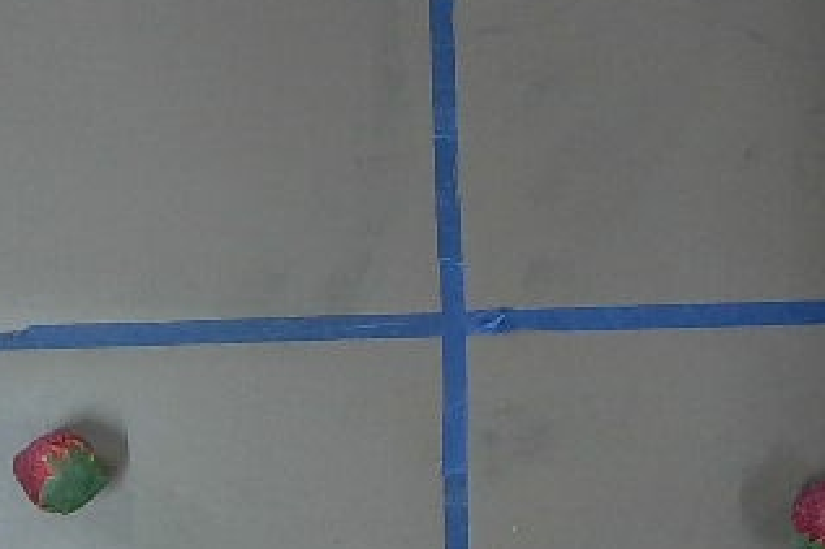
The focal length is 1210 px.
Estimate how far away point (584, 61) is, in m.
0.494
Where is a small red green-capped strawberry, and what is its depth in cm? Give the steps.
Pixel: (61, 469)
Edges: (28, 497), (90, 445)
Size in the image = sqrt((90 - 28)^2 + (497 - 445)^2) = 81 px
Actual size: about 3.0 cm
Depth = focal length * actual size / size in the image = 1210 * 3.0 / 81 = 44.8 cm
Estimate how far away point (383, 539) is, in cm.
49.9
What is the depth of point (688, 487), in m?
0.501
